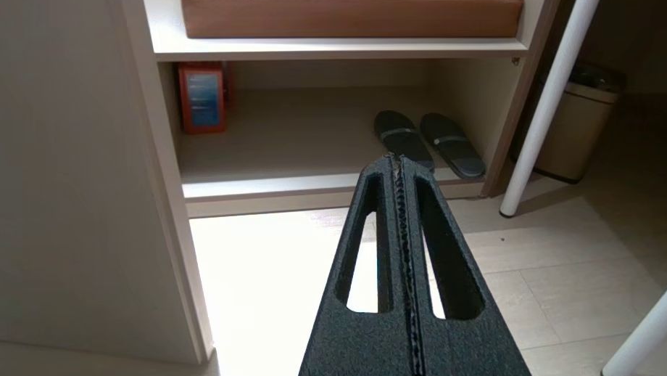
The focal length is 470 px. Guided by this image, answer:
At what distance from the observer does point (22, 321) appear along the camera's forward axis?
80.6 centimetres

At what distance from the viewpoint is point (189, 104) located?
49.46 inches

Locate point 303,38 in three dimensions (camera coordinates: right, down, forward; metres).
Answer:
(-0.060, -0.301, 0.957)

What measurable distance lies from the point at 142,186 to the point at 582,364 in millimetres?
865

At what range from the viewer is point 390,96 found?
1480 millimetres

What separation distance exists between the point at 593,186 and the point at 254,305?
1.00 m

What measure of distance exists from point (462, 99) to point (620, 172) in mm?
533

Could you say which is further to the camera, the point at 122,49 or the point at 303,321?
the point at 303,321

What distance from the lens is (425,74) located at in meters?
1.53

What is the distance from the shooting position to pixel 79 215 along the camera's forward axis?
63.1 centimetres

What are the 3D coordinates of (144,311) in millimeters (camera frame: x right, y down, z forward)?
(-303, 199, 756)

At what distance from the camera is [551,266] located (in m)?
1.09

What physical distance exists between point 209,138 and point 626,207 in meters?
1.16

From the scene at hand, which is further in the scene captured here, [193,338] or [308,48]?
[308,48]

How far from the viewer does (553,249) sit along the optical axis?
3.696ft

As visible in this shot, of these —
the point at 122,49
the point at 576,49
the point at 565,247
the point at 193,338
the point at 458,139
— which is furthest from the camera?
the point at 458,139

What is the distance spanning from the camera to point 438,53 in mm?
973
